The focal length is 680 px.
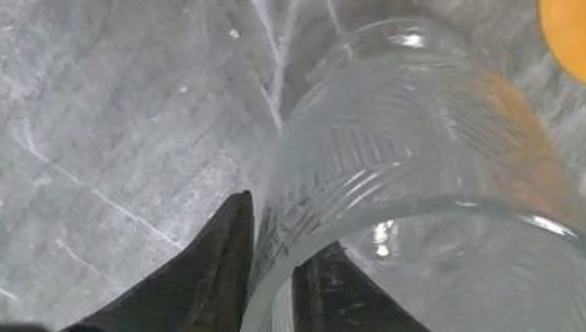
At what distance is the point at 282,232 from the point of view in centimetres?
11.4

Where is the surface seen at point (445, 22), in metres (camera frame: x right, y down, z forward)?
(0.049, -0.046, 0.214)

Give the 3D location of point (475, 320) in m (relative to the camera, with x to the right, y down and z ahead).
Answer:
(0.041, 0.034, 0.152)

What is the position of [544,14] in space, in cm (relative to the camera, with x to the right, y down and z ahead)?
(8.3, -5.0, 21.8)

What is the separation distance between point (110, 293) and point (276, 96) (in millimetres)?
88

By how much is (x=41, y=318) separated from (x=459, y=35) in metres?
0.168

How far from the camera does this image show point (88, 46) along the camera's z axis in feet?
0.645

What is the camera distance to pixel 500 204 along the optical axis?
105 millimetres

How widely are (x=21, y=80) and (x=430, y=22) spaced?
0.412ft

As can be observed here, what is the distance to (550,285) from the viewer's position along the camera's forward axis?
0.139 metres

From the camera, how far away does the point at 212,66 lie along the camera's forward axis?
0.206 meters

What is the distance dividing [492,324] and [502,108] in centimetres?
4.8

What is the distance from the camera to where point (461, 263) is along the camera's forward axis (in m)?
0.161

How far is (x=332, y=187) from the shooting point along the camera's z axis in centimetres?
11.5

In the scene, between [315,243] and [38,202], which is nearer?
[315,243]

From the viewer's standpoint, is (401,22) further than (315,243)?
Yes

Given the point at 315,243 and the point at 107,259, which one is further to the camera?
the point at 107,259

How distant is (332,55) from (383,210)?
0.115m

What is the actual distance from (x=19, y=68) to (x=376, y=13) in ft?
0.354

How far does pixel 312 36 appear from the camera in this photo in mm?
208

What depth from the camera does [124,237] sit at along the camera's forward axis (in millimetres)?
224
